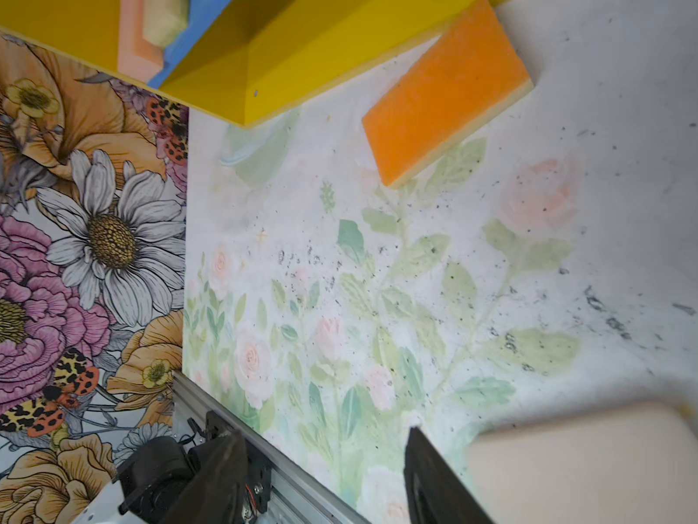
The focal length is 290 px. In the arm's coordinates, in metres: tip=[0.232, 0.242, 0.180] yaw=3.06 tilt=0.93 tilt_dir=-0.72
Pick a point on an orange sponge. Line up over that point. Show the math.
Orange sponge: at (444, 95)
Going straight down, the gripper lands at: (494, 356)
Offset right in the picture ≈ -0.024 m
Offset up in the picture ≈ 0.181 m
Picture right, in the arm's axes = (cos(yaw), sin(yaw)) = (cos(3.06), sin(3.06)) = (-0.997, 0.082)
Picture up, in the arm's axes = (-sin(yaw), cos(yaw)) = (-0.082, -0.997)
Move = offset right × picture right + offset up × picture up = -0.024 × (-0.997, 0.082) + 0.181 × (-0.082, -0.997) = (0.009, -0.182) m
Goal = tip + move = (0.232, 0.242) + (0.009, -0.182) = (0.241, 0.060) m
Distance to move = √(0.009² + (-0.182)²) = 0.182 m
Lined up before moving (within 0.02 m)? 0.182 ≥ 0.02, so no
